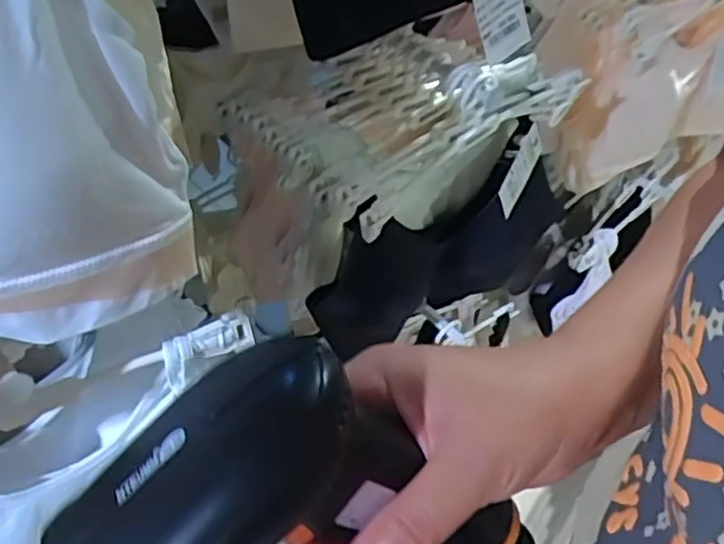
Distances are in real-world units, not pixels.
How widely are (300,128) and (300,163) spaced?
39mm

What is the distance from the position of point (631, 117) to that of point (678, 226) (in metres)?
0.608

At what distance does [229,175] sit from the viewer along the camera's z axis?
1.201m

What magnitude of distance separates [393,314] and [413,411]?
1.455 feet

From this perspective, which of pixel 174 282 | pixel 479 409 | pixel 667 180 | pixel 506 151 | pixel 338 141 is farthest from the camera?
pixel 667 180

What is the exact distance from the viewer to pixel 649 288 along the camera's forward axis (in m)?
0.309

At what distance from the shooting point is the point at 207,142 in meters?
1.067

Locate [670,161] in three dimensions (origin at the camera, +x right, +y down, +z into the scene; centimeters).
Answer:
(48.1, -17.2, 107.4)

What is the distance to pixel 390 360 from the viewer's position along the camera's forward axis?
257mm

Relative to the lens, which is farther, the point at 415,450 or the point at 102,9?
the point at 102,9

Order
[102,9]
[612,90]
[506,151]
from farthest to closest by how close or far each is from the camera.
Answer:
1. [612,90]
2. [506,151]
3. [102,9]

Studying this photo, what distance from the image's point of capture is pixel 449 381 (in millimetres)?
249

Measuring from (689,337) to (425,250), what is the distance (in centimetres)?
49.7

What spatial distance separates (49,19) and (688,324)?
256mm

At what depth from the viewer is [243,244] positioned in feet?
2.639

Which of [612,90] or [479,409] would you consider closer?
[479,409]

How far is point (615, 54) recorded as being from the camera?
84.7cm

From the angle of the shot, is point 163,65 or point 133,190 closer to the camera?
point 133,190

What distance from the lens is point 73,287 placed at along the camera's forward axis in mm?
327

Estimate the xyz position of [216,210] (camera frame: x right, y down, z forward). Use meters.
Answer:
(-0.252, -0.106, 1.212)

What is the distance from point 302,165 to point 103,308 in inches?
11.87

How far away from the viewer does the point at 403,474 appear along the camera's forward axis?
23.4 centimetres

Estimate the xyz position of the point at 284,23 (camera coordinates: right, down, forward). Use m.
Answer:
(-0.062, -0.200, 0.563)
